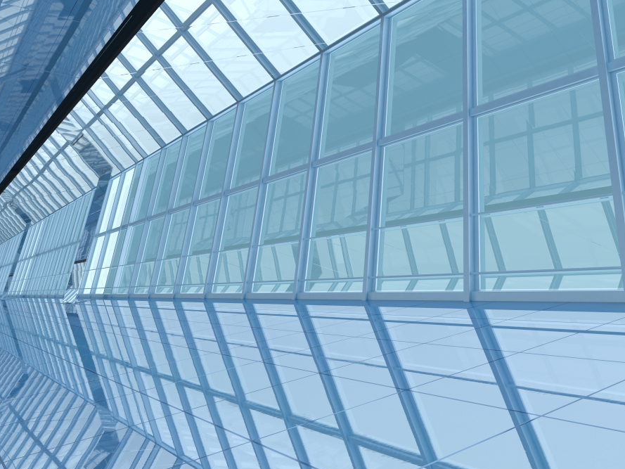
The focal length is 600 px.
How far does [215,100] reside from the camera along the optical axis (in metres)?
13.7

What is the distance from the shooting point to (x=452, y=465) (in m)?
2.73

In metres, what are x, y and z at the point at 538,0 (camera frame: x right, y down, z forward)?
(22.26, -22.03, 54.63)

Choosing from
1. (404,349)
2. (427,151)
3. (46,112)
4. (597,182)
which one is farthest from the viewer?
(597,182)

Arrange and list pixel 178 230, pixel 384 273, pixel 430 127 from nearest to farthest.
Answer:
1. pixel 430 127
2. pixel 178 230
3. pixel 384 273

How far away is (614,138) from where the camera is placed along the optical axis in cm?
596

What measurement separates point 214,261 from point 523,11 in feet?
167

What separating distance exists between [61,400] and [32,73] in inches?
201

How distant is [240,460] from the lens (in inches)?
124

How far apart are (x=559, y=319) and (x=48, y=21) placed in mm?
6077

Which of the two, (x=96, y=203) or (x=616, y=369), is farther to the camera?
(x=96, y=203)

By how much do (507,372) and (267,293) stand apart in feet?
26.3

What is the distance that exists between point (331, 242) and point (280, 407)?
3689cm

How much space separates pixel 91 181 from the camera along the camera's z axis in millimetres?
24603

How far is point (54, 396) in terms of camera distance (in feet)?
17.5

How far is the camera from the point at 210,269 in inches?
565

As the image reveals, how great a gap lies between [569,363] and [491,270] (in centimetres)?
4891

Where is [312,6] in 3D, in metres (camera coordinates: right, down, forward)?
(0.00, -3.13, 7.99)

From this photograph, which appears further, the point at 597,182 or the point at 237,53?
the point at 597,182

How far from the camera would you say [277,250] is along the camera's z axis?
121 ft

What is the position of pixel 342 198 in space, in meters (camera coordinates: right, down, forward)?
(2.04, -2.41, 42.35)

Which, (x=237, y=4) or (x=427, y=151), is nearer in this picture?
(x=237, y=4)

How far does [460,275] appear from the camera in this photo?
162ft
